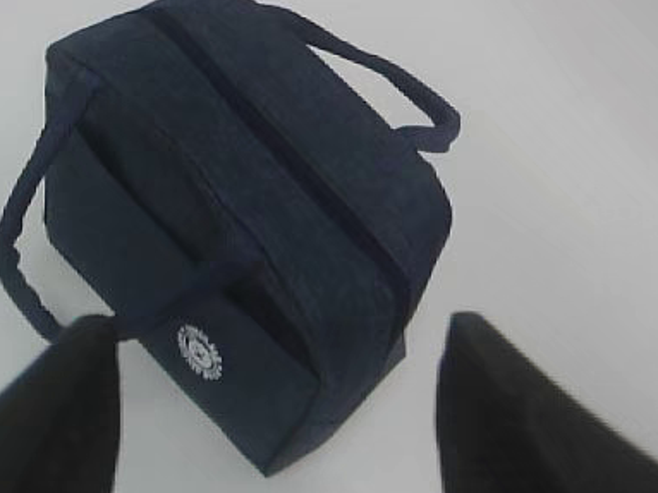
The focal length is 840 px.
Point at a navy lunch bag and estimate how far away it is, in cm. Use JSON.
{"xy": [255, 225], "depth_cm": 37.3}
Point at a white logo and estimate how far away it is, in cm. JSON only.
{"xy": [201, 354], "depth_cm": 44.7}
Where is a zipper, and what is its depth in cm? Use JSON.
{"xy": [164, 23], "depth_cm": 43.4}
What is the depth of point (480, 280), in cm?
55.7
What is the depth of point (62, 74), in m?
0.423
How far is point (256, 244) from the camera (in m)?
0.370
